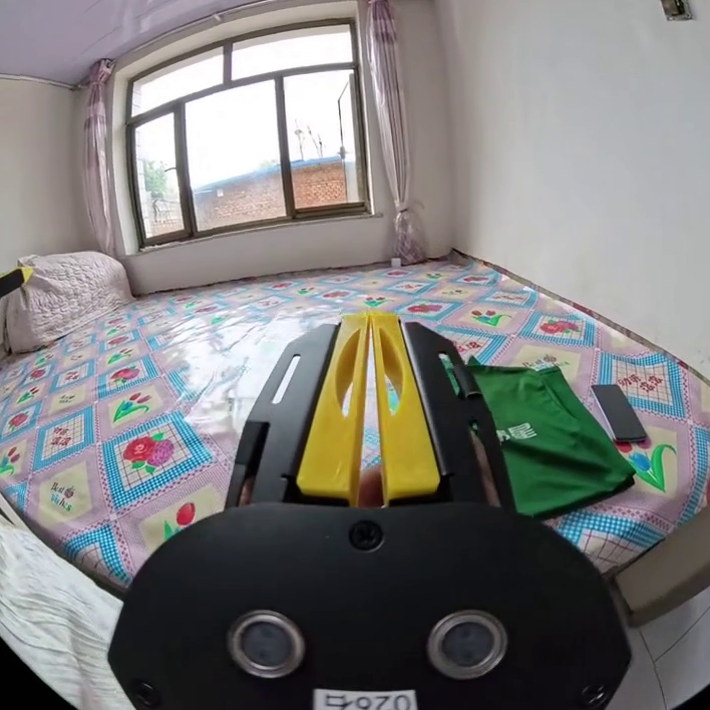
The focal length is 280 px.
what depth is the spot at (189,308) at
I need it in m.
1.8 m
what is distance of the spot at (240,174) to the camera
I need it in m.
2.3 m
Pick the farther one: the spot at (405,237) or the spot at (431,276).
the spot at (405,237)
the spot at (401,87) further from lens than the spot at (531,210)
Answer yes or no.
yes
What depth does the camera see the spot at (213,170) at (m)?
2.2 m
